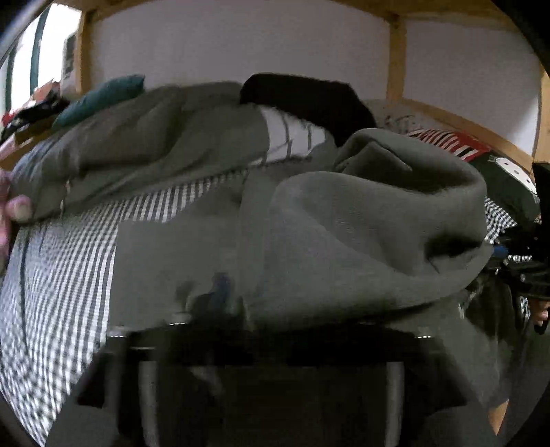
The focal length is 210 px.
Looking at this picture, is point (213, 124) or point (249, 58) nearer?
point (213, 124)

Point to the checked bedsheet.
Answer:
(69, 261)

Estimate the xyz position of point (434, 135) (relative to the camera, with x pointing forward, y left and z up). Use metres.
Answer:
(0.611, -0.664, 0.381)

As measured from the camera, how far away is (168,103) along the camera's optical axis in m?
0.370

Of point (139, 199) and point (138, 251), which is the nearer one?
point (138, 251)

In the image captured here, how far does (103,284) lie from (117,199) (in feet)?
0.660

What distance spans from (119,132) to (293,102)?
0.422 m

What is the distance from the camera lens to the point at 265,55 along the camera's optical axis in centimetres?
82.3

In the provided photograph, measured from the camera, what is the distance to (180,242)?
0.197m

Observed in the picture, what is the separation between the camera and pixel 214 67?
807 millimetres

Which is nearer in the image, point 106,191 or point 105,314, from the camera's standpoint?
point 105,314

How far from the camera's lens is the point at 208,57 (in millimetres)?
765

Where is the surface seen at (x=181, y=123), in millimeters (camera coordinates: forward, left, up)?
(373, 192, 220)

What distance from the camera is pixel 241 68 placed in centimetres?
84.3

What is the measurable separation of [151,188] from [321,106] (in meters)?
0.476

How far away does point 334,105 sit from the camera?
522 mm

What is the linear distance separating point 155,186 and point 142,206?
69 mm

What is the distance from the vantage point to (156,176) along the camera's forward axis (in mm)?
344
